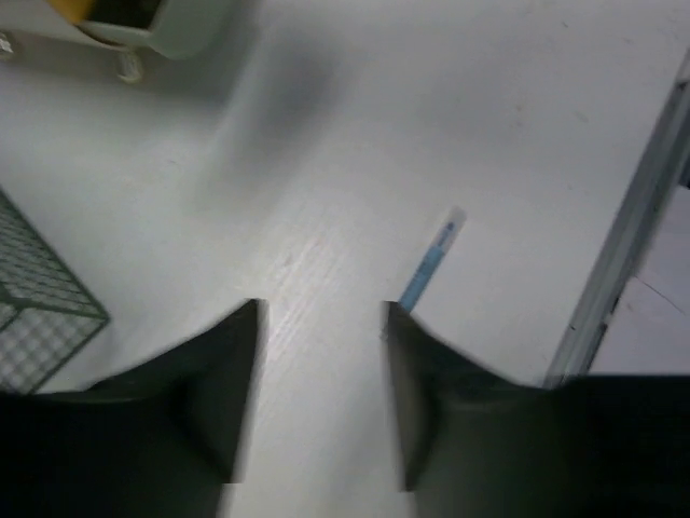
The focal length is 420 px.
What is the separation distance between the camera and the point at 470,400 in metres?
0.063

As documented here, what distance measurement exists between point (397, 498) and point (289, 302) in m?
0.156

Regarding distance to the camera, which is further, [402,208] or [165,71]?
[165,71]

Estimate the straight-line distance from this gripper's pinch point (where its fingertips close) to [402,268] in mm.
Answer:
187

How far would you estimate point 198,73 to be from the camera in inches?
14.88

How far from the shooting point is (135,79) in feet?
1.220

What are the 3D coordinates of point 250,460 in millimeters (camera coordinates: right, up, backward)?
(-61, -138, -296)

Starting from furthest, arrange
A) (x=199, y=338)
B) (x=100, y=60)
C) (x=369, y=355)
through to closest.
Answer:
(x=100, y=60) → (x=369, y=355) → (x=199, y=338)

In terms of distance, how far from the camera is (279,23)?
15.33 inches

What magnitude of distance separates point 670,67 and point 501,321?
0.905 ft

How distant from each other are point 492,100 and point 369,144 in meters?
0.114

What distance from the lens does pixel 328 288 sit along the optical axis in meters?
0.325

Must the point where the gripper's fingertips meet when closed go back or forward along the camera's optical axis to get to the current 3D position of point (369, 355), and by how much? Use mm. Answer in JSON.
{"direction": "forward", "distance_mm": 162}

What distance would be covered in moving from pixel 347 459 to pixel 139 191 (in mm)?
267

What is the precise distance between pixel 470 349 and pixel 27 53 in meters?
0.470

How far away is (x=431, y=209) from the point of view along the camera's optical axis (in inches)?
13.33

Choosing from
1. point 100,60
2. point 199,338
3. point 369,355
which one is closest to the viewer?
point 199,338

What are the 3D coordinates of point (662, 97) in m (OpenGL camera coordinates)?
(0.279, 0.142, -0.359)

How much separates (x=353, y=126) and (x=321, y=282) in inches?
5.39

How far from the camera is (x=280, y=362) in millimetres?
312

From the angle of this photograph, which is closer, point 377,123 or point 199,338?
point 199,338

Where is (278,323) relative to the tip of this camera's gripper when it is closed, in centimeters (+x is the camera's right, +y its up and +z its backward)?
(-3.8, -2.8, -17.0)

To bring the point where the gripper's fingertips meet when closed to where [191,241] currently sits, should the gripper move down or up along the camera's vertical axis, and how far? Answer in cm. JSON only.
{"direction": "up", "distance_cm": 3.4}

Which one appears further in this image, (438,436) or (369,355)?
(369,355)

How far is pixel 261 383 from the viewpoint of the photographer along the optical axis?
30.9 cm

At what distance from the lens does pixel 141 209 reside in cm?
34.6

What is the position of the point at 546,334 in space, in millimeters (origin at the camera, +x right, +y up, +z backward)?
(155, -52, -312)
